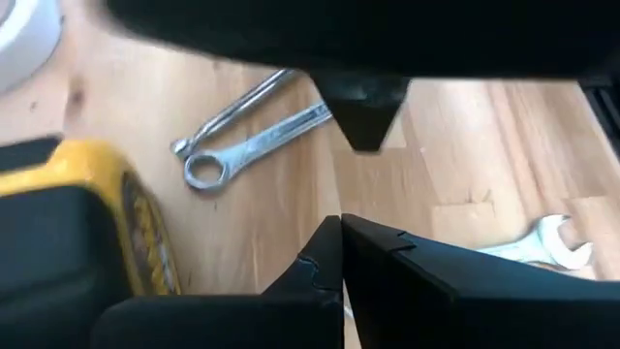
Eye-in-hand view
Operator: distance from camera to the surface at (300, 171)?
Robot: 15.8 cm
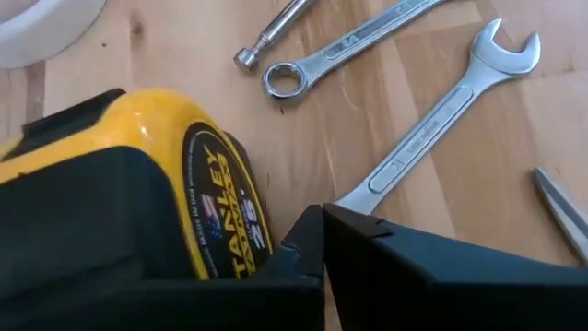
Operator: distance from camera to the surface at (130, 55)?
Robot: 15.1 cm
